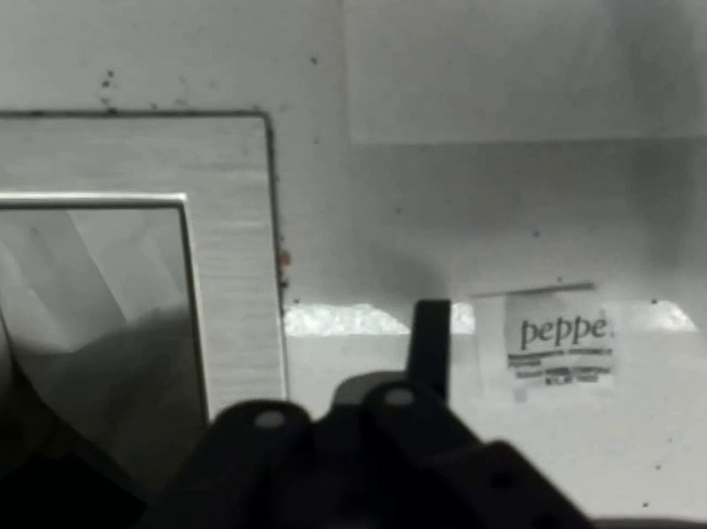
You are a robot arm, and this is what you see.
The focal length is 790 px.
Edge to edge, the small white packet @ [545, 330] spans 30 mm.
